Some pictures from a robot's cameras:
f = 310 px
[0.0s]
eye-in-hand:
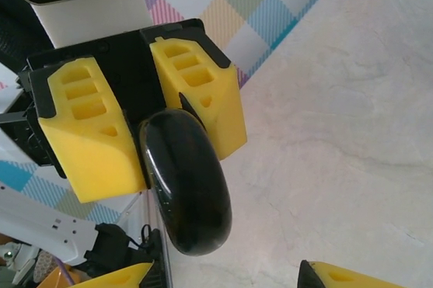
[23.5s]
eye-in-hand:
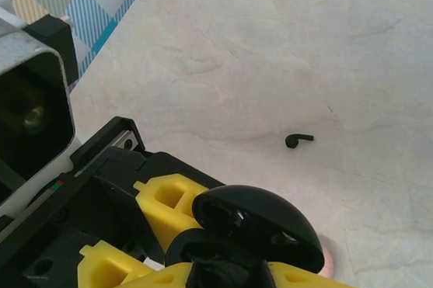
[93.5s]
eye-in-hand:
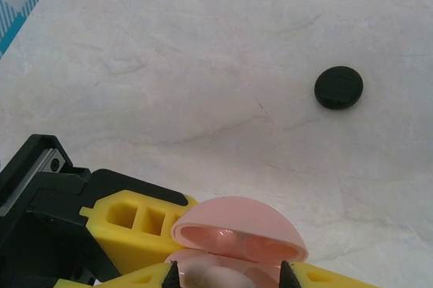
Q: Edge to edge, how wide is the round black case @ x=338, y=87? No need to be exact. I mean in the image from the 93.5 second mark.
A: about 5 centimeters
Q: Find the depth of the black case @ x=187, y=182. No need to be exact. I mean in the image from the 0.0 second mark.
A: about 8 centimeters
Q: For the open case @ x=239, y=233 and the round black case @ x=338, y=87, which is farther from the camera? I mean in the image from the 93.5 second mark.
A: the round black case
